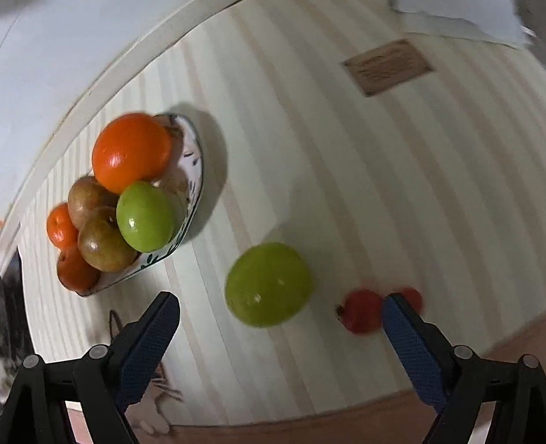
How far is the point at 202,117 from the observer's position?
26.4 centimetres

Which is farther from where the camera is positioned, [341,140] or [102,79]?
[102,79]

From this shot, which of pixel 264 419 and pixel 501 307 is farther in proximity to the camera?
pixel 264 419

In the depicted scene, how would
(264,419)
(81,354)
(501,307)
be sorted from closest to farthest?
(501,307)
(264,419)
(81,354)

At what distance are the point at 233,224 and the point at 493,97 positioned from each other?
0.851ft

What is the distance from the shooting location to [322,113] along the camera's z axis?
0.215m

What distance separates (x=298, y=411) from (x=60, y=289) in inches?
16.08

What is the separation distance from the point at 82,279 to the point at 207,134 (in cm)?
21.5

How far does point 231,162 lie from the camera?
0.788 feet

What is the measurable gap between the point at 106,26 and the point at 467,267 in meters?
0.484

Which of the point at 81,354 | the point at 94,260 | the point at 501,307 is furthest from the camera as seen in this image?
the point at 81,354

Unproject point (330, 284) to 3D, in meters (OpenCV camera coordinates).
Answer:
(0.042, 0.046, 0.192)

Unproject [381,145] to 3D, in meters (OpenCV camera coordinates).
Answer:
(0.083, -0.059, 0.193)

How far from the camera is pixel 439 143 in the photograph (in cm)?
17.5

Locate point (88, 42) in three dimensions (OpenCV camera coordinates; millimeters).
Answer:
(-265, -252, 254)

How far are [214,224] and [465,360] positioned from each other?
0.213 meters

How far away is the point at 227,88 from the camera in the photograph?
10.18 inches

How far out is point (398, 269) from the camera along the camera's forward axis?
0.176m

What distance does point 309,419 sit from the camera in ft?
0.586

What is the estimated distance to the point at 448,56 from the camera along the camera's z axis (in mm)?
177

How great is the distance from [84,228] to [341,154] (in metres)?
0.238

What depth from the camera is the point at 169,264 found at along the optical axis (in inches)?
9.86

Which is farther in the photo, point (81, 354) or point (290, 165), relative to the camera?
point (81, 354)
